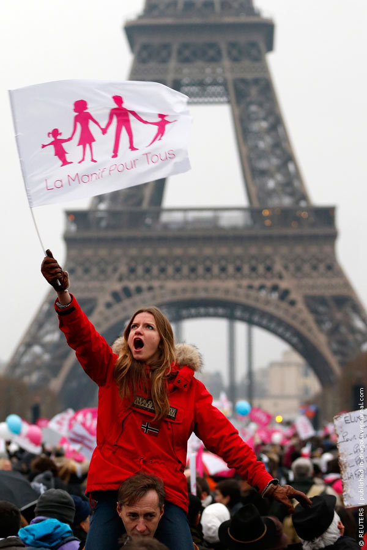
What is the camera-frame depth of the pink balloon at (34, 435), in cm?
1290.6
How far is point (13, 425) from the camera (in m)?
13.586
